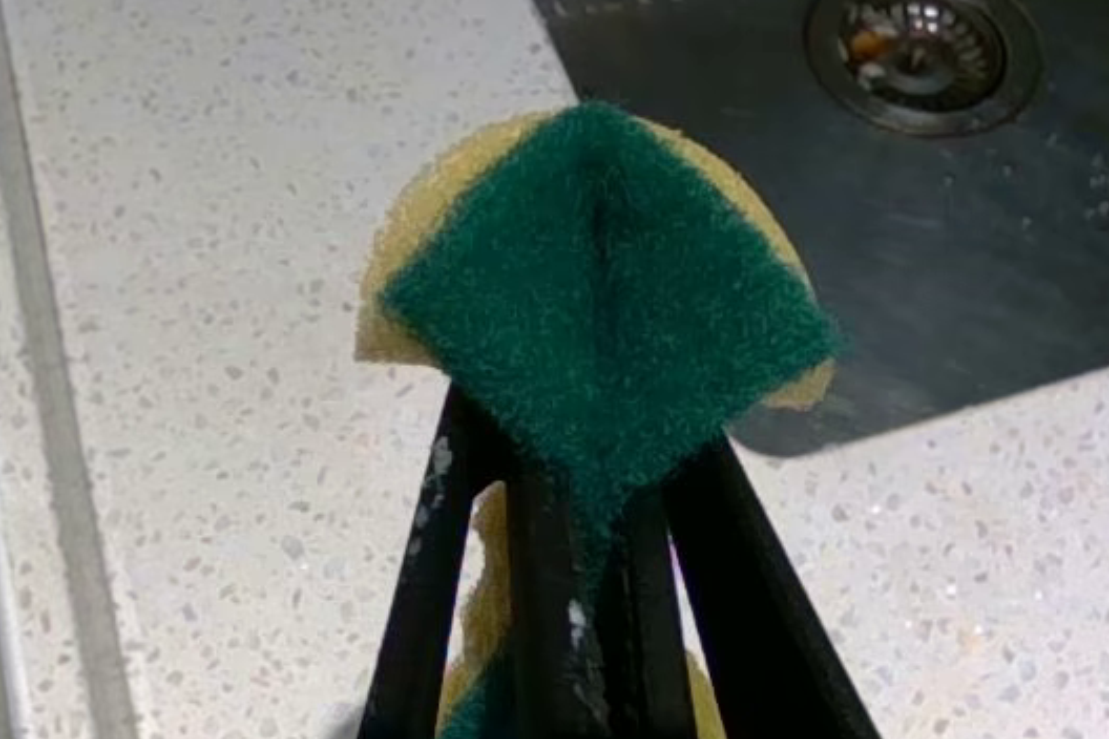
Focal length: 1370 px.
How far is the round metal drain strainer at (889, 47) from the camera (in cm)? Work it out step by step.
Physical size ≈ 11.9 cm
Opposite edges: (807, 47), (1036, 47)
Apparent size = 1036 - 807 = 229 px
Depth = focal length · physical size / apparent size = 1370 · 11.9 / 229 = 71.2 cm
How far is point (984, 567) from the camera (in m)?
0.32
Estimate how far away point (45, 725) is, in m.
0.29
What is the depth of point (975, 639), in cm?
31.6
